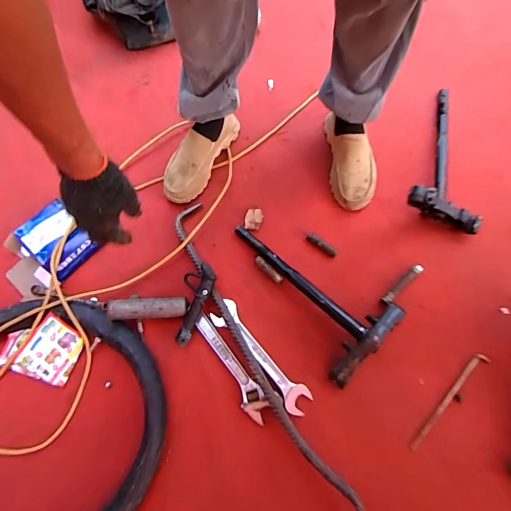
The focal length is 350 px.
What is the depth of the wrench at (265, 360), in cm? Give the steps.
Edges: (211, 313), (298, 416)
True size across the line of sight ≈ 28.2 cm
Size in pixels = √((298 − 211)² + (416 − 313)²) = 135 px
Depth = focal length × true size ÷ size in pixels = 350 × 28.2 ÷ 135 = 73.1 cm
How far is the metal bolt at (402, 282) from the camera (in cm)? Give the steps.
Edges: (421, 265), (383, 303)
True size across the line of sight ≈ 11.7 cm
Size in pixels = √((421 − 383)² + (303 − 265)²) = 54 px
Depth = focal length × true size ÷ size in pixels = 350 × 11.7 ÷ 54 = 75.8 cm
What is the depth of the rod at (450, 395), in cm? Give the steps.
Edges: (485, 355), (410, 445)
True size across the line of sight ≈ 22.9 cm
Size in pixels = √((485 − 410)² + (445 − 355)²) = 117 px
Depth = focal length × true size ÷ size in pixels = 350 × 22.9 ÷ 117 = 68.5 cm
